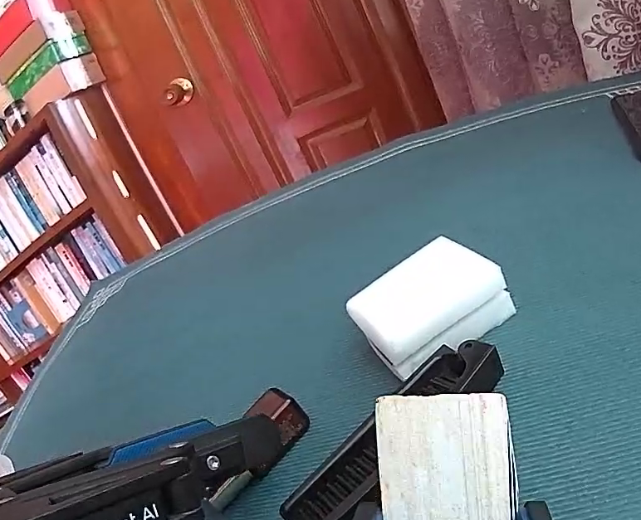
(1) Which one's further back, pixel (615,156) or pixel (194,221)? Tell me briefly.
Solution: Pixel (194,221) lies farther out.
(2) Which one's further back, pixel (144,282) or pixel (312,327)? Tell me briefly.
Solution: Pixel (144,282) lies farther out.
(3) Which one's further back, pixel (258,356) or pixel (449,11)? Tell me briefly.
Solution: Pixel (449,11) lies farther out.
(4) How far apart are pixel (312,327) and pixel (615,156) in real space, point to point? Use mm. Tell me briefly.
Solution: ~237 mm
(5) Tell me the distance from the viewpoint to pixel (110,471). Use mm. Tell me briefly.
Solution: Around 126 mm.
